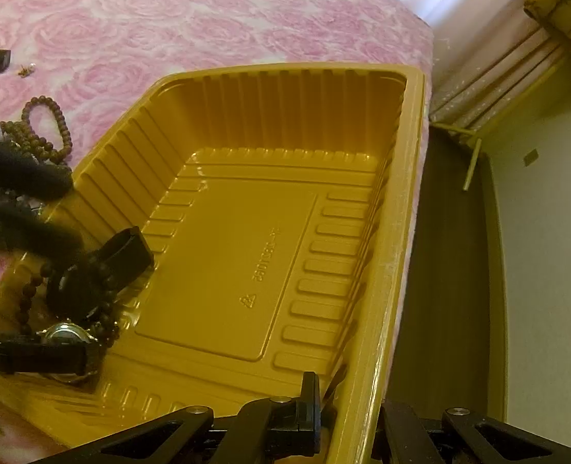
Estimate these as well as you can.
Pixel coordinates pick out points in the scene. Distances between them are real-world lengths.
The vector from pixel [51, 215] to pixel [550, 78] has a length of 1.964 m.
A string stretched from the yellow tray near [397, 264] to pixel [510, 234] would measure 1.600 m.
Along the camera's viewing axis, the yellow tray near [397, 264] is 0.138 m out.
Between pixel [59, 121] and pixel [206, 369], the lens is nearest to pixel [206, 369].
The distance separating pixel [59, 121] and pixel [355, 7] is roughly 0.795 m.
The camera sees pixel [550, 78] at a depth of 1.403 m.
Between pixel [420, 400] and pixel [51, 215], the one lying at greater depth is pixel [420, 400].
